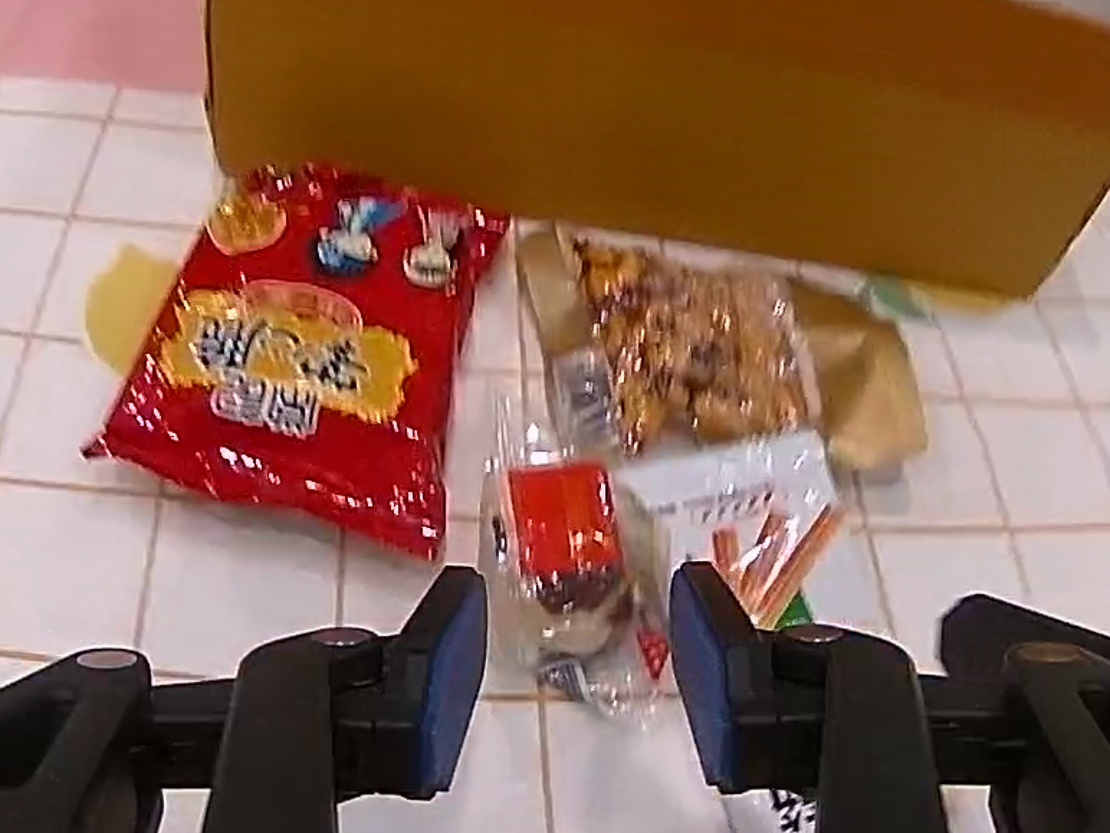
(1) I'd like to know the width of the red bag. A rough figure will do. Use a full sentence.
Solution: The width across the red bag works out to 79 millimetres.
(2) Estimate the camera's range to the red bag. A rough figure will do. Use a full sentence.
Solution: The range from the camera to the red bag is 261 millimetres.
